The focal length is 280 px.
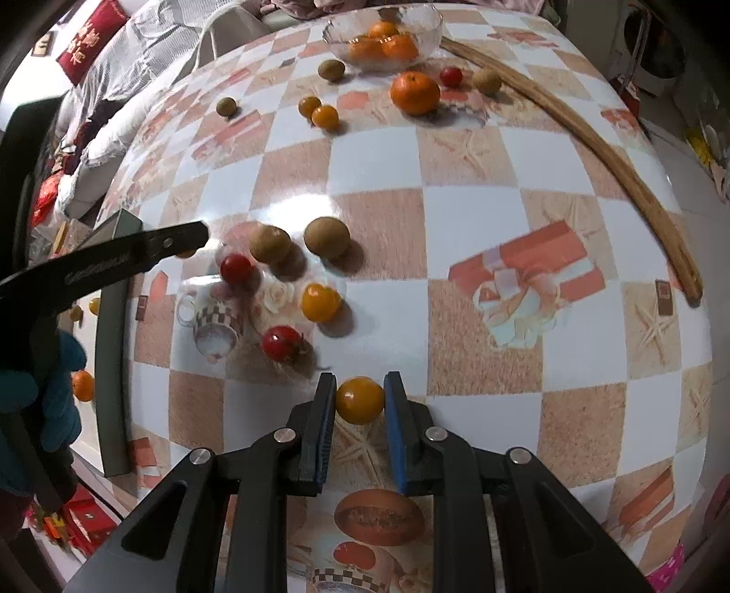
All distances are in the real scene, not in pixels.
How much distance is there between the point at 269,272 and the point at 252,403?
0.286 ft

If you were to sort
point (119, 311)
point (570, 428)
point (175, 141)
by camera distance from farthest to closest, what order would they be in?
1. point (175, 141)
2. point (119, 311)
3. point (570, 428)

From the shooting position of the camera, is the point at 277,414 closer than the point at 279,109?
Yes

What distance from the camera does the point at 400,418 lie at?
0.088 m

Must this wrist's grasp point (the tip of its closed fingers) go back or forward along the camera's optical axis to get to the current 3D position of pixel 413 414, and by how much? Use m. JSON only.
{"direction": "back", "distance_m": 0.038}

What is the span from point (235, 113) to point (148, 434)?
13.86 inches

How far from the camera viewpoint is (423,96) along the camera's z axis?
15.8 cm

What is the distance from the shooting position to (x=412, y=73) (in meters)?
0.154

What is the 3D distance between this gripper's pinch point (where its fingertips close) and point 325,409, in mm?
38

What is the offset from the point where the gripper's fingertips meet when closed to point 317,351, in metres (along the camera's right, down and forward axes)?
(-0.025, -0.013, 0.032)

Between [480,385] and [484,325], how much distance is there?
0.032 meters

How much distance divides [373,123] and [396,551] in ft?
0.989

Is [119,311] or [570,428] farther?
[119,311]

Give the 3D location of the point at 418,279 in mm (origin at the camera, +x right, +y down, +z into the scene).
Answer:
(34, -18, 155)

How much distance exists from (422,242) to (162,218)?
0.265 metres

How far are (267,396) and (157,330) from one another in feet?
0.436

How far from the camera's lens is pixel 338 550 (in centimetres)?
12.8

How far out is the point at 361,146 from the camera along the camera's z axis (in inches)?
7.31

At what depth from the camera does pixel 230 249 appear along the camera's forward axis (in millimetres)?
195

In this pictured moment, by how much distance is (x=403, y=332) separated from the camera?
5.95 inches

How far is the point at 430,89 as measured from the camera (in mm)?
154

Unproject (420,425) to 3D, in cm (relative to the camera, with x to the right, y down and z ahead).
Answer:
(2.1, 3.8, 8.6)

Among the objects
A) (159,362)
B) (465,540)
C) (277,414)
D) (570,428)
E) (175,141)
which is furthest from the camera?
(175,141)

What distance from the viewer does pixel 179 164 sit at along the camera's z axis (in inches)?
9.88

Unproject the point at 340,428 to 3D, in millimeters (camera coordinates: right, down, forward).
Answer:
(-10, 66, 148)

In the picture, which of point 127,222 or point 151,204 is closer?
point 127,222

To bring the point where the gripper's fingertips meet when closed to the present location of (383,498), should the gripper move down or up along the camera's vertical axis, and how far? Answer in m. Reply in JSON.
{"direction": "down", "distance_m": 0.069}
